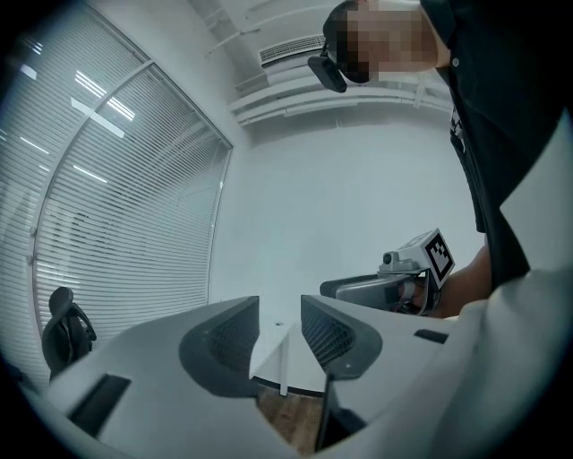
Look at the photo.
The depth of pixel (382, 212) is 945 millimeters.
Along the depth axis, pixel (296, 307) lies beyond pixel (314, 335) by 862 millimeters.
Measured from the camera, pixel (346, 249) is 961 millimeters away.
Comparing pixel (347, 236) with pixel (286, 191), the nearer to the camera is pixel (347, 236).
